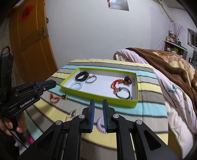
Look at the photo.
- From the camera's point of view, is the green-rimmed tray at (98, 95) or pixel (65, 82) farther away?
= pixel (65, 82)
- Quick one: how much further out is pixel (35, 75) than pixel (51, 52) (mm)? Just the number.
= 197
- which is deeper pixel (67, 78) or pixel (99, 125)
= pixel (67, 78)
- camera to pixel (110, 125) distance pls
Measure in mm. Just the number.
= 69
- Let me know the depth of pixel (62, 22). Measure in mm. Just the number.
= 890
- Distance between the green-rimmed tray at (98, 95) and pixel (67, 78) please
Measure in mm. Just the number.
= 174
